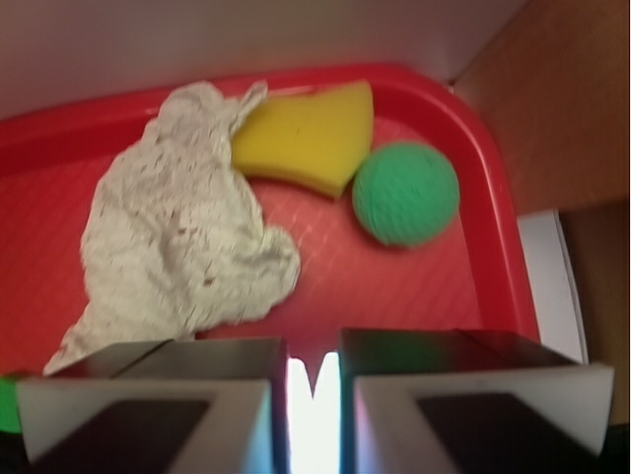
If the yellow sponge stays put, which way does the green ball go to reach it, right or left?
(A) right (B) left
B
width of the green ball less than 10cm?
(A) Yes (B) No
A
